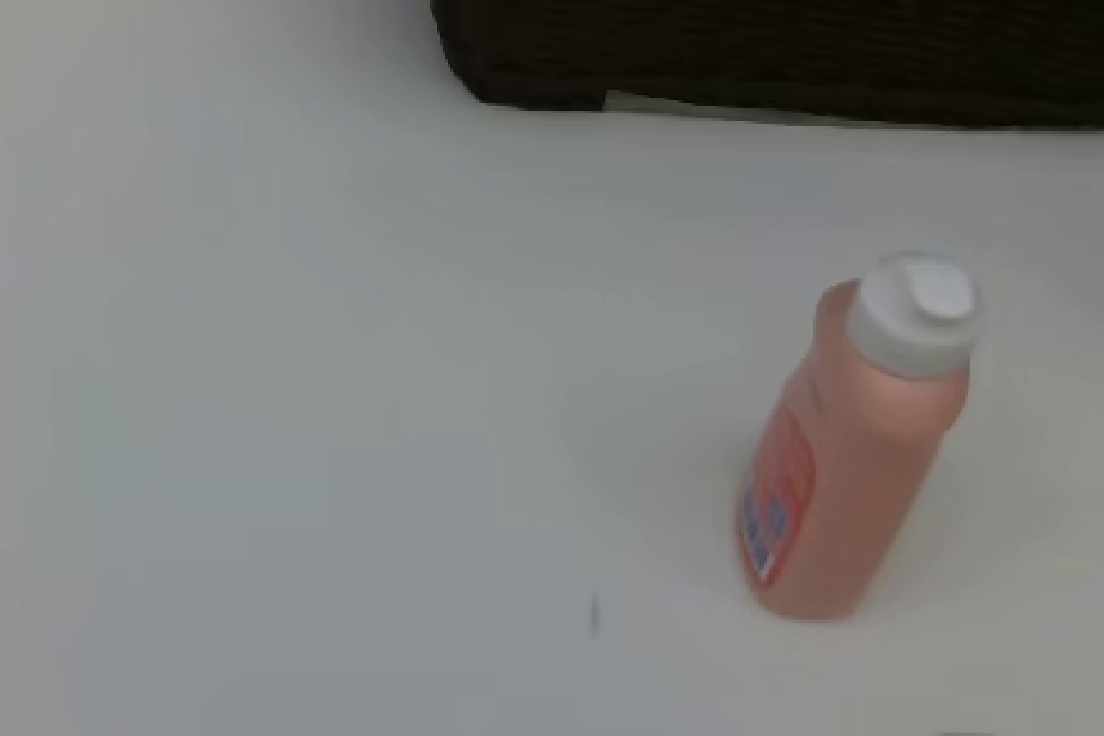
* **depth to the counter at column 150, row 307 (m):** 0.477
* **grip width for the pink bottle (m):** 0.038
